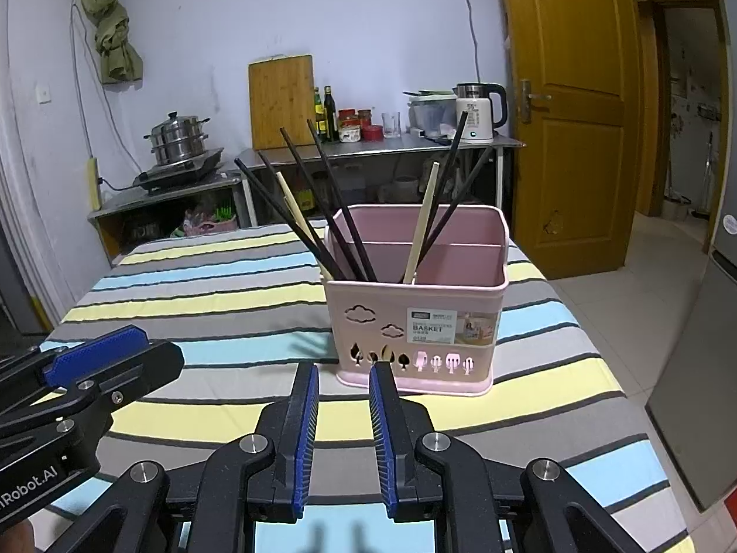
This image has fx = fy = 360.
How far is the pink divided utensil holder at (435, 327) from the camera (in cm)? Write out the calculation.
True span ≈ 13.8 cm
Edge pixels: (326, 299), (501, 300)
Apparent span = sqrt((501 - 326)^2 + (300 - 299)^2) = 175 px
Depth = focal length * true span / apparent span = 360 * 13.8 / 175 = 28.4 cm
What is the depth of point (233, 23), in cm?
136.0
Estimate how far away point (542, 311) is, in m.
0.37
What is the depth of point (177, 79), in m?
1.48
